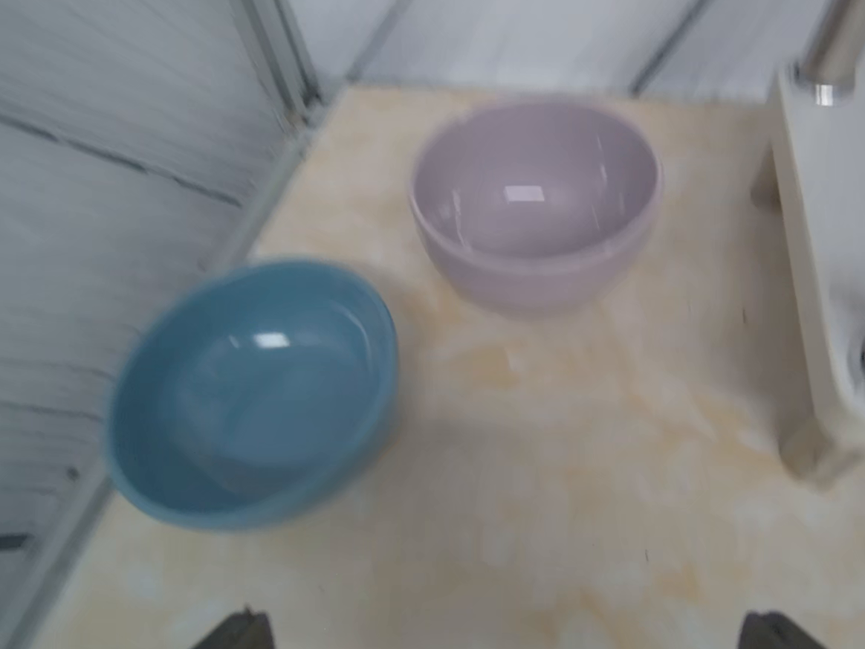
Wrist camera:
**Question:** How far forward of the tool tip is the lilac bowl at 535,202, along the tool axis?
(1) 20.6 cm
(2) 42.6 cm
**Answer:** (1) 20.6 cm

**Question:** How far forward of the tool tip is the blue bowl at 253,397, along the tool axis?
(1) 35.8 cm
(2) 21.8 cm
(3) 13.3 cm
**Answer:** (3) 13.3 cm

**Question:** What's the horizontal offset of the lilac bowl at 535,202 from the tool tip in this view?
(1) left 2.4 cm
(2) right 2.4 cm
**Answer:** (2) right 2.4 cm

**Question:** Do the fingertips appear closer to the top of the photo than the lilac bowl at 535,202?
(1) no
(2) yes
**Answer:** (1) no

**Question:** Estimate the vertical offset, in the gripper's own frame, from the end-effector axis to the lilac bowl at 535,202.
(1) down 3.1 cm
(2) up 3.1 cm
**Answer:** (2) up 3.1 cm

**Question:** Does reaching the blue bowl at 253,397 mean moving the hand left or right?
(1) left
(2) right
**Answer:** (1) left

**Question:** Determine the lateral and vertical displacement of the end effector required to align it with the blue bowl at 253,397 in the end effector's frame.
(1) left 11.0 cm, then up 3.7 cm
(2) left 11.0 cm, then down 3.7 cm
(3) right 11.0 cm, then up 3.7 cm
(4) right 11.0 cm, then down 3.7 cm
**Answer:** (2) left 11.0 cm, then down 3.7 cm

